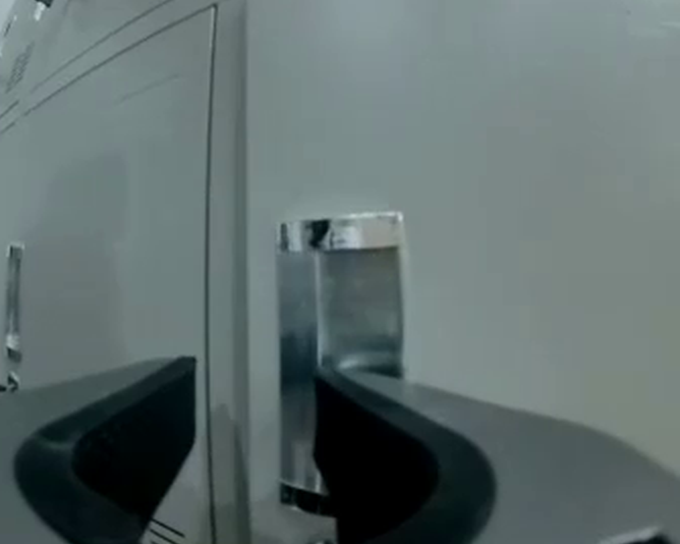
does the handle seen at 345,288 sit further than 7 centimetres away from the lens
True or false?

True

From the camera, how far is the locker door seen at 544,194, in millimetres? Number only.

105

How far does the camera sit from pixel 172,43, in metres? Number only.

0.138

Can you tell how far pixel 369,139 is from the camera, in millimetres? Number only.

117

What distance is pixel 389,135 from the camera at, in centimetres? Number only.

11.6

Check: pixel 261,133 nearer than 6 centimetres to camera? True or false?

False

